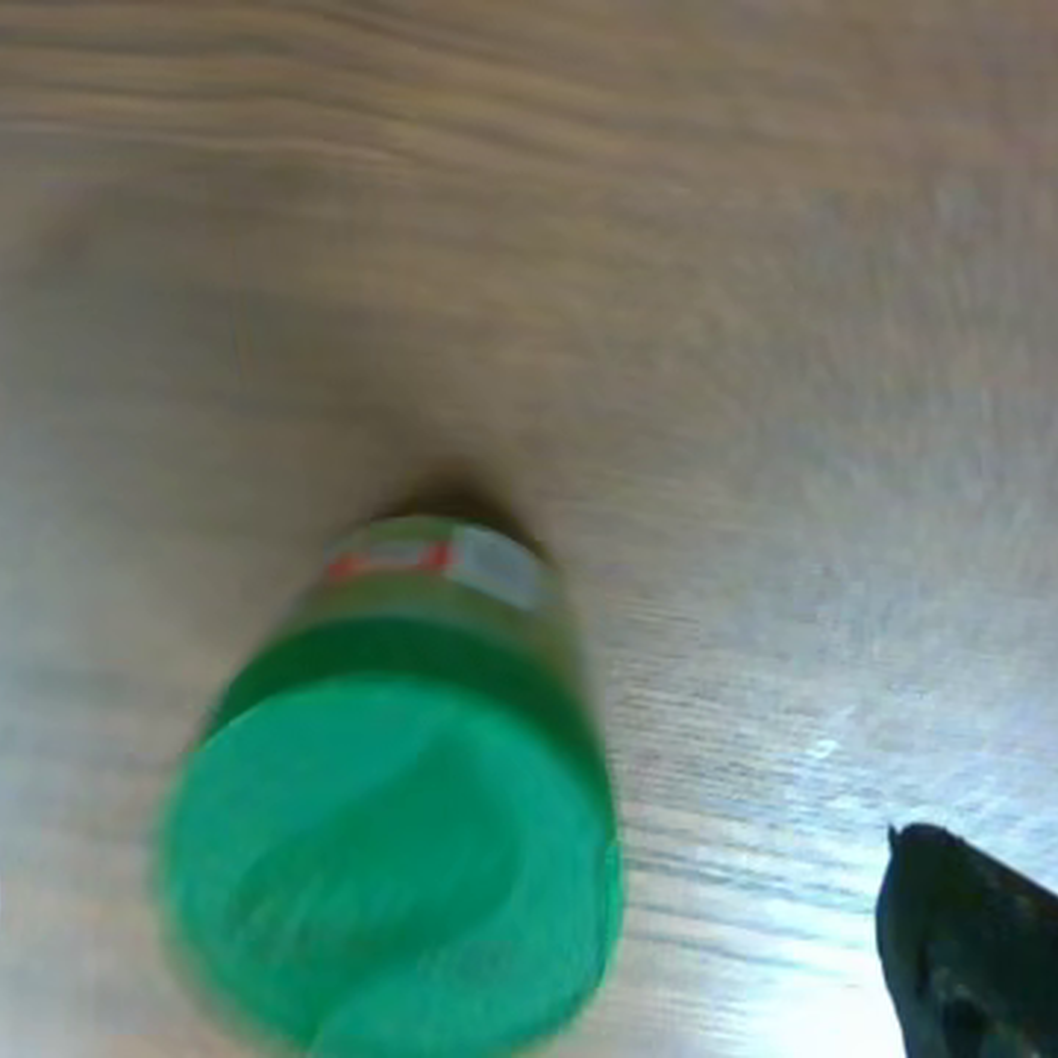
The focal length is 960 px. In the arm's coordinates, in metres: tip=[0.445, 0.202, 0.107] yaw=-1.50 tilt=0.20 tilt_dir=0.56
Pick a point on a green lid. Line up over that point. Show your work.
Green lid: pixel (389, 839)
Going straight down, the gripper lands at: (430, 738)
Offset right in the picture ≈ -0.005 m
Offset up in the picture ≈ -0.015 m
Picture right, in the arm's axes = (cos(yaw), sin(yaw)) = (cos(-1.50), sin(-1.50)) = (0.071, -0.997)
Picture up, in the arm's axes = (-sin(yaw), cos(yaw)) = (0.997, 0.071)
Move = offset right × picture right + offset up × picture up = -0.005 × (0.071, -0.997) + (-0.015) × (0.997, 0.071) = (-0.015, 0.004) m
Goal = tip + move = (0.445, 0.202) + (-0.015, 0.004) = (0.430, 0.206) m
Distance to move = √((-0.015)² + 0.004²) = 0.016 m
Already lined up (within 0.02 m)? 0.016 < 0.02, so yes
